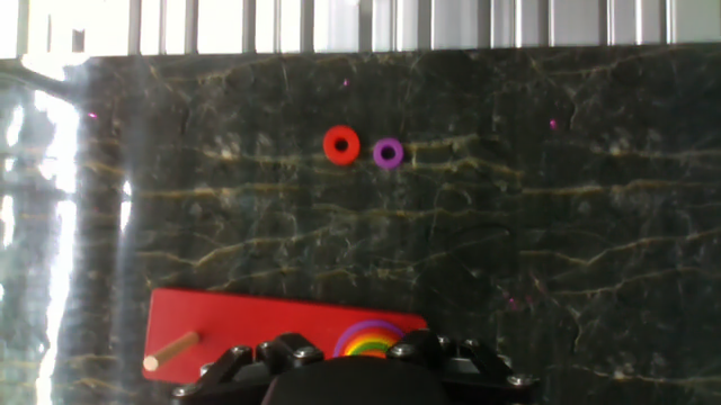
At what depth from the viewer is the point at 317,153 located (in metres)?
0.342

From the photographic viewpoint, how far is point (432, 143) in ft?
1.114

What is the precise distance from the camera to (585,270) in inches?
13.07

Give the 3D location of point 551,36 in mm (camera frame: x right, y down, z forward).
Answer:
(125, -108, 341)

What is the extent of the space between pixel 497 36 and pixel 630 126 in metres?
0.105

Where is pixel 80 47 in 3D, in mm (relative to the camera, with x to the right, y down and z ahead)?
(-195, -104, 352)

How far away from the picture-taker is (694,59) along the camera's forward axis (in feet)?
1.101

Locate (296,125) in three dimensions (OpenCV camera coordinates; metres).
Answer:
(-0.045, -0.049, 0.344)

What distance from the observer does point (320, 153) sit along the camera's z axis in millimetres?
342

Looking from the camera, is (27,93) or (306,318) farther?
(27,93)

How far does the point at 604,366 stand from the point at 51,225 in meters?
0.378

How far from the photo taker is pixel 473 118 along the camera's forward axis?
1.112 ft

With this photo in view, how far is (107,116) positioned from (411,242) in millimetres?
224

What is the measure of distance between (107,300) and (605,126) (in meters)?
0.351

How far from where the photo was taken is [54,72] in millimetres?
352

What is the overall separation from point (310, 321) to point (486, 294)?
116 mm

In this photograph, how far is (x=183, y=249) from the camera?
13.51 inches

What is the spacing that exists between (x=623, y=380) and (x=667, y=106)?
0.180 m

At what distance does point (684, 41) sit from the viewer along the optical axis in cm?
33.7
